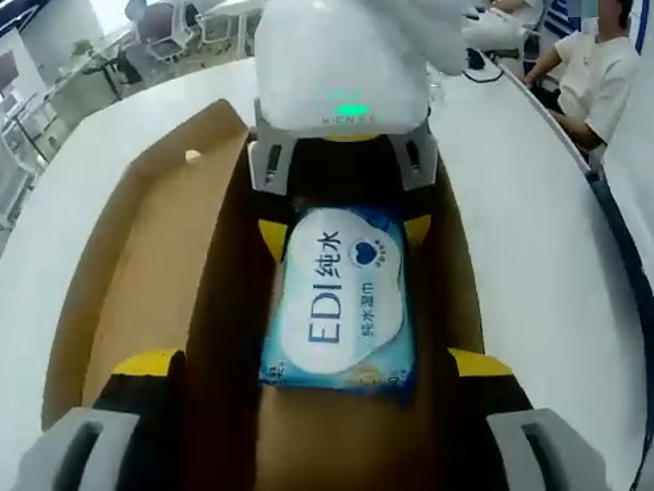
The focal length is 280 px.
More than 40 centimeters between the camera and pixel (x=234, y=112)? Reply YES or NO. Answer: NO
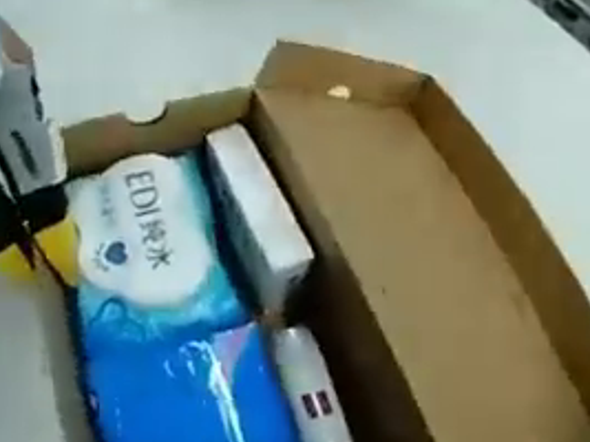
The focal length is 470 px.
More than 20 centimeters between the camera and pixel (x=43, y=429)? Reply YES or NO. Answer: YES
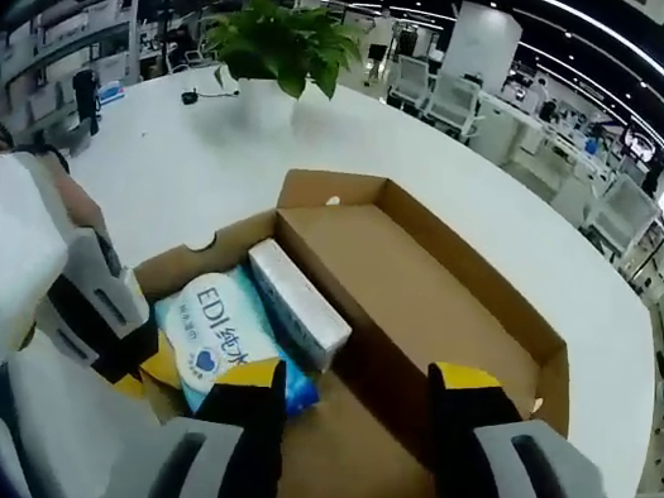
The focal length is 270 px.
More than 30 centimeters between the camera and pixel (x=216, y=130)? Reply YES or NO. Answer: YES
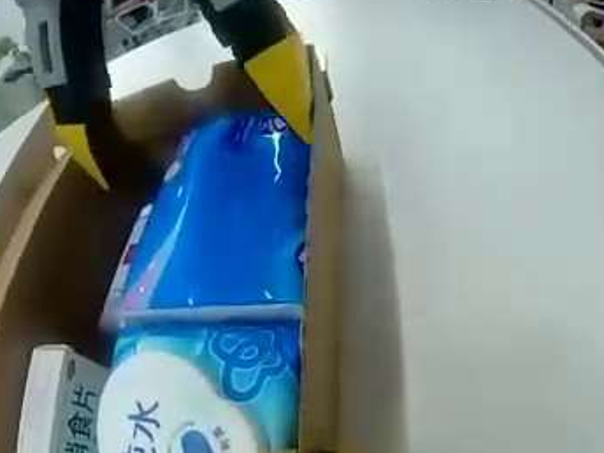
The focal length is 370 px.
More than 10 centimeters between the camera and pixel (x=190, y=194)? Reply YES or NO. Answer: YES
